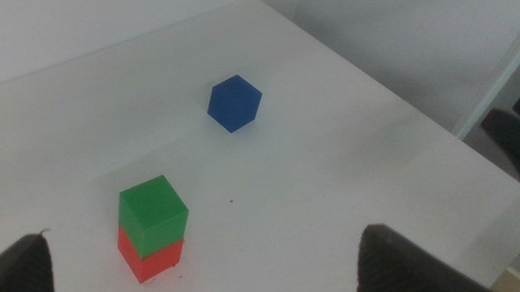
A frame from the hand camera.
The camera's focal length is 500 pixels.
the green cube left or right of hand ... left
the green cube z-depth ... 47.3 centimeters
